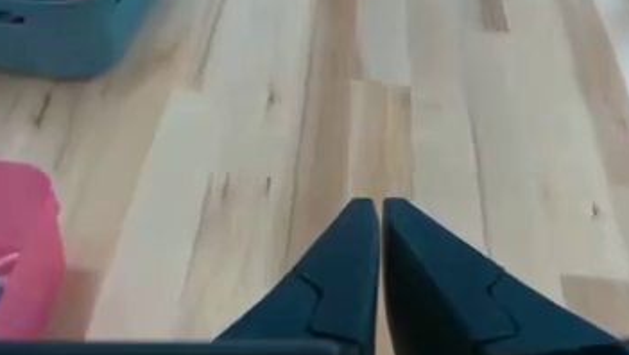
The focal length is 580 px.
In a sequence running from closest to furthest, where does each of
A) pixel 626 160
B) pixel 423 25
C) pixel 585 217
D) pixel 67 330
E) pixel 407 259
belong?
pixel 407 259 → pixel 67 330 → pixel 585 217 → pixel 626 160 → pixel 423 25

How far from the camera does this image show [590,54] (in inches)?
18.66

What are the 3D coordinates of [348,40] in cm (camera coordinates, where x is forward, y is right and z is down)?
(46.2, 2.8, -11.1)

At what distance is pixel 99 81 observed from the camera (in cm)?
41.7

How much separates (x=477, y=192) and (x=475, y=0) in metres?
0.21

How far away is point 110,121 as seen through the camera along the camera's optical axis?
0.40m

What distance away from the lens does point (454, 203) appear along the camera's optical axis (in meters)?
0.37

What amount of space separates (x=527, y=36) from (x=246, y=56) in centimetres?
23.9

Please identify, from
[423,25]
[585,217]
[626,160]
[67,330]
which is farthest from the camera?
[423,25]

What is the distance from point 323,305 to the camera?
67 millimetres

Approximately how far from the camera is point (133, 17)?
1.419 ft

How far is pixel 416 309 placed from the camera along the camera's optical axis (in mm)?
82

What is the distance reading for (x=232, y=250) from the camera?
0.34 metres

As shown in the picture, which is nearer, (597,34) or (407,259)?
(407,259)

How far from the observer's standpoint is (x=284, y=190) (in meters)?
0.37

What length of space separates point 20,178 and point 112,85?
13.9cm

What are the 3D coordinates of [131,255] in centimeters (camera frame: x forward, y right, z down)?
(33.8, -10.4, 4.4)

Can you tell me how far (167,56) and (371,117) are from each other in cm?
16.2

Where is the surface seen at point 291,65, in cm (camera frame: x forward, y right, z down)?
(44.0, -1.8, -8.6)

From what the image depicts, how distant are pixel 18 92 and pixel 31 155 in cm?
6.1

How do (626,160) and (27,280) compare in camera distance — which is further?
(626,160)

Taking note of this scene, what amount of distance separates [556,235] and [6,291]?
305 mm

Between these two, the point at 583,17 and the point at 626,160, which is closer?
the point at 626,160
